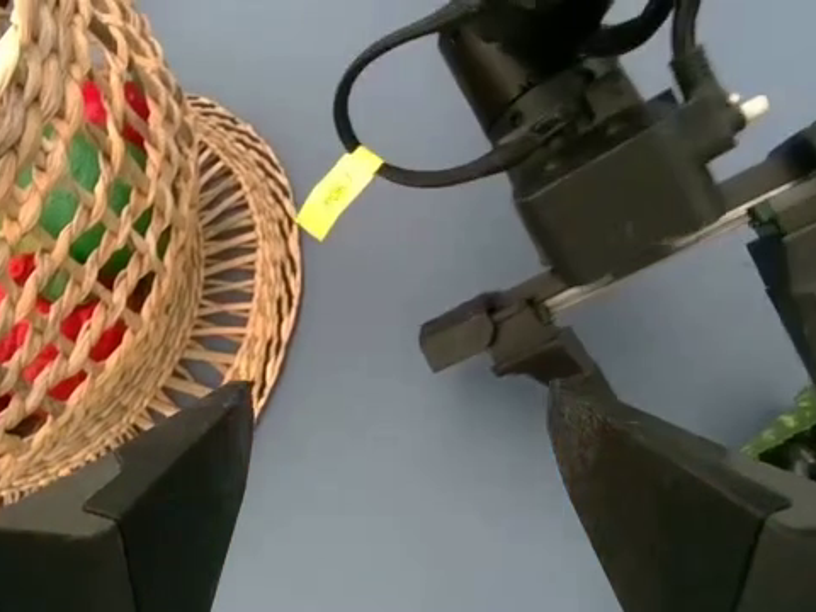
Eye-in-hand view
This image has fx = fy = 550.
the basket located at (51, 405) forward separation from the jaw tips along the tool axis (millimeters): 107
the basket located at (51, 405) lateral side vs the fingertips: left
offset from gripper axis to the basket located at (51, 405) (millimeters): 136 left / 61 down
